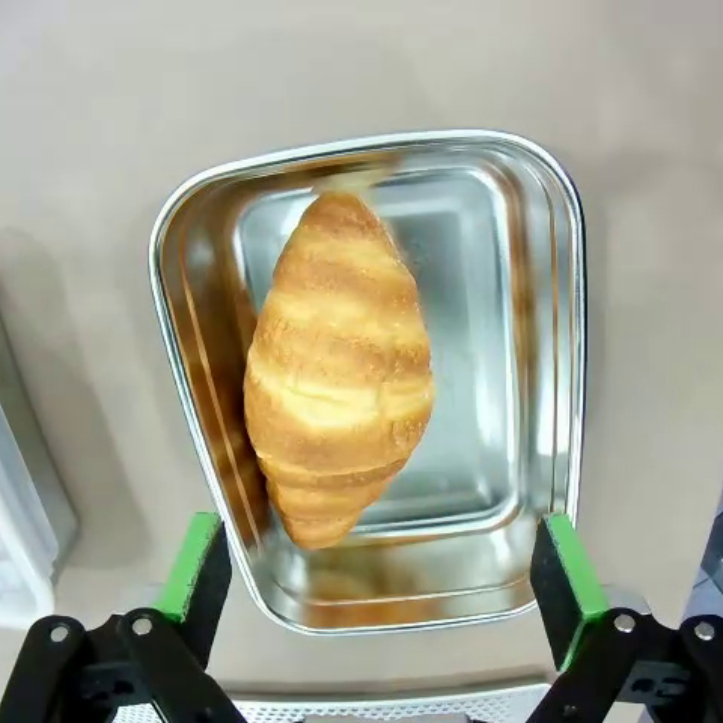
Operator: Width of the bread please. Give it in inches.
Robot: 2.5
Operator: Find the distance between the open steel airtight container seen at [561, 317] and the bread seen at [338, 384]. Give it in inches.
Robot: 2.9
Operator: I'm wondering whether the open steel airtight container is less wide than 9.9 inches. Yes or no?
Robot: Yes.
